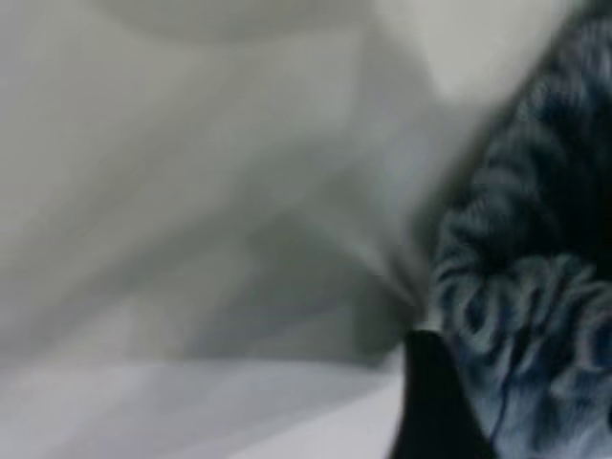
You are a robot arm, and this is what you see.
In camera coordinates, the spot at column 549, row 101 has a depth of 13.7 centimetres.
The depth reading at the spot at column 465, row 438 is 8.4 centimetres.
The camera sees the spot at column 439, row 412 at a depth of 9.1 centimetres.
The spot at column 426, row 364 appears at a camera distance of 10.6 centimetres.
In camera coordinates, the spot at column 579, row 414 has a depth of 12.3 centimetres.
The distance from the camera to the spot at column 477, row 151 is 14.3 centimetres.
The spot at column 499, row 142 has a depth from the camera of 14.0 centimetres.
